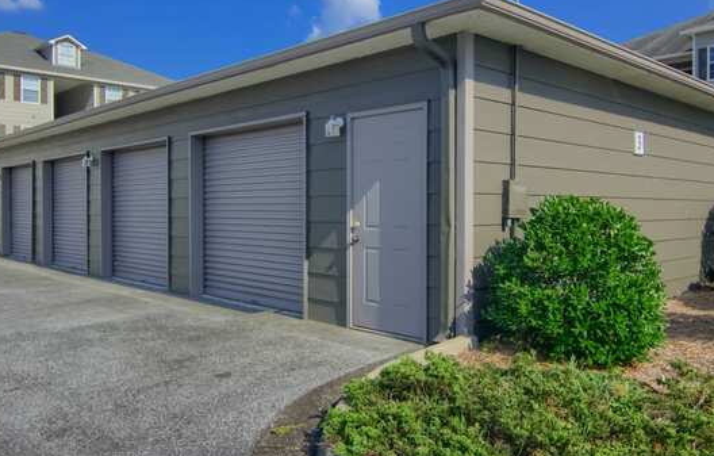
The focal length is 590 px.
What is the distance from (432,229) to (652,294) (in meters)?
1.73

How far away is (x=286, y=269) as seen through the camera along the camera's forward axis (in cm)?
680

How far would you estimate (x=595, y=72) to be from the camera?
614cm

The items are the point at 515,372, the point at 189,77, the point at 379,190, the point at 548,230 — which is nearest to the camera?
the point at 515,372

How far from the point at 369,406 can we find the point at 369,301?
7.89ft

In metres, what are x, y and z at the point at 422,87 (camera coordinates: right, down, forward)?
(0.56, -1.20, 5.00)

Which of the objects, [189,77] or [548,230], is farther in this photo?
[189,77]

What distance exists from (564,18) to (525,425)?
12.3 ft

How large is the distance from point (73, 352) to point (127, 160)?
17.4ft

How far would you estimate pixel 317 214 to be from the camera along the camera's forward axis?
6.03 meters

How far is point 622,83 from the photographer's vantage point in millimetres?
6627

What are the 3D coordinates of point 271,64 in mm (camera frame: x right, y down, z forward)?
(-868, -1657, 5913)

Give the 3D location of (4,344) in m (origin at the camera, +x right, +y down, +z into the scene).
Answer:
(-3.17, 1.04, 5.34)

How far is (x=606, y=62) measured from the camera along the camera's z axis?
578 cm

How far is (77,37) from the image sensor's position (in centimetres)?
2755

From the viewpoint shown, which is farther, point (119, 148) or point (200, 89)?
point (119, 148)

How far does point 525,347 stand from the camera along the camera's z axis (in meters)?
4.38

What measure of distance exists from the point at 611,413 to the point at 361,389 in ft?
4.30

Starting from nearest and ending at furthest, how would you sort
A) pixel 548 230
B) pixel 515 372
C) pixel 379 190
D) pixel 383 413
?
pixel 383 413, pixel 515 372, pixel 548 230, pixel 379 190

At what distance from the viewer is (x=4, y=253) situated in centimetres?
1440

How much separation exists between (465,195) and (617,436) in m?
2.35

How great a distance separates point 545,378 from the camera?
3357 millimetres
